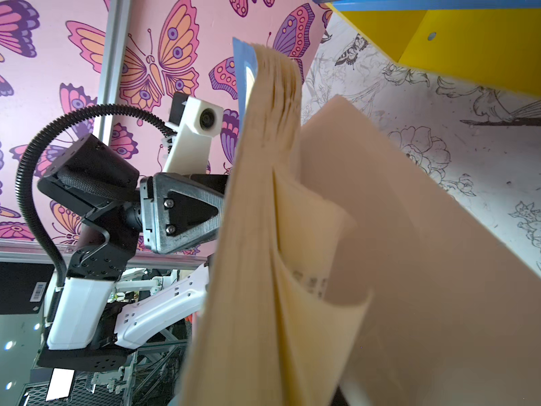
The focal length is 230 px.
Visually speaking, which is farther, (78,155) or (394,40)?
(394,40)

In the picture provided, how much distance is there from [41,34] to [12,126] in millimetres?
185

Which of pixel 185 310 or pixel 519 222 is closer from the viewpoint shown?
pixel 519 222

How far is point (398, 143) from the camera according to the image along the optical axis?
310 mm

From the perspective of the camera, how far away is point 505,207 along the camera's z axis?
203mm

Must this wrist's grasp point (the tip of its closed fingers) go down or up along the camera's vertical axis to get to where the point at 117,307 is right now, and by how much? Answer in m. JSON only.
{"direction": "down", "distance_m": 0.132}

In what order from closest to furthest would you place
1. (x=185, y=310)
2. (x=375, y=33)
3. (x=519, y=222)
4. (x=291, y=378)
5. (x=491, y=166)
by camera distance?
(x=291, y=378)
(x=519, y=222)
(x=491, y=166)
(x=375, y=33)
(x=185, y=310)

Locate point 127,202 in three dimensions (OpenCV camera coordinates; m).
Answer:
(-0.158, -0.001, 0.265)

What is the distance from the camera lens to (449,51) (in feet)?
0.846

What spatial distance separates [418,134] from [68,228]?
2.645ft

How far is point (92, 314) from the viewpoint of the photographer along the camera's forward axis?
34.8 cm

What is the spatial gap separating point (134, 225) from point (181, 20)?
0.434 m

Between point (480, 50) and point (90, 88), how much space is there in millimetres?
666

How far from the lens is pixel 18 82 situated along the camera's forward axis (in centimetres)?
46.4

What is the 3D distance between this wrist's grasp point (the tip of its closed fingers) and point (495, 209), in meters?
0.246

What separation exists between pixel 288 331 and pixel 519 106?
300 millimetres

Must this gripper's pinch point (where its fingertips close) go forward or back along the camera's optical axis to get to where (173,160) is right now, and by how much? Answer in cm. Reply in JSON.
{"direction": "forward", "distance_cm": 13.6}

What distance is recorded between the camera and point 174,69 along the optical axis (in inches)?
20.58

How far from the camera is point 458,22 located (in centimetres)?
25.3

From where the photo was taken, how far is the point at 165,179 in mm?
193

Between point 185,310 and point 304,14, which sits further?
point 304,14

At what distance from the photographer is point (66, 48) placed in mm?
459

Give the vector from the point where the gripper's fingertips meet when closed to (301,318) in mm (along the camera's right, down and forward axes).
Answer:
(4, -18, -30)

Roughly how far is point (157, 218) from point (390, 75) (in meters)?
0.371

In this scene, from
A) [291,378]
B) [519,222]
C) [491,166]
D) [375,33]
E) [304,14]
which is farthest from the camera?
[304,14]

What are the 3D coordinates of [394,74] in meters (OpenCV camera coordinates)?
(0.190, -0.184, 0.334)

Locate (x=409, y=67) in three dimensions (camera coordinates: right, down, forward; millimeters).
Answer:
(199, -181, 311)
